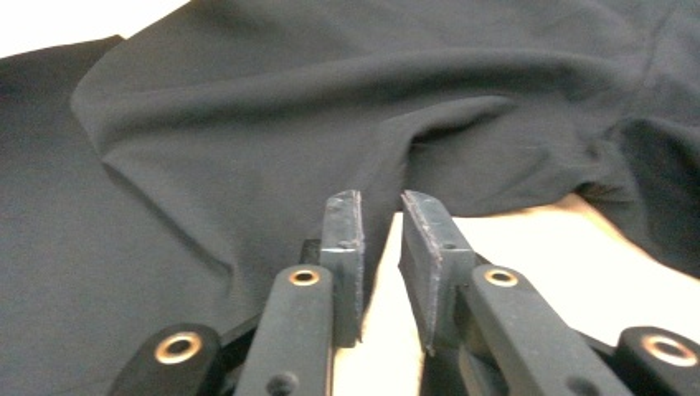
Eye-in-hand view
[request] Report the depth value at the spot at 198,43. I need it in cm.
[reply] 19.2 centimeters
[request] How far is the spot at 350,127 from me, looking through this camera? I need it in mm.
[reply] 175 millimeters
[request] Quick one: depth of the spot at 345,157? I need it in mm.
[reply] 168 millimeters
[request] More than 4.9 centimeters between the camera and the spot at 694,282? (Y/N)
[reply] Y
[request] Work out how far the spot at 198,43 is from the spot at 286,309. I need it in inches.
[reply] 7.1 inches
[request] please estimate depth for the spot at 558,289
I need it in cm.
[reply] 12.0 centimeters
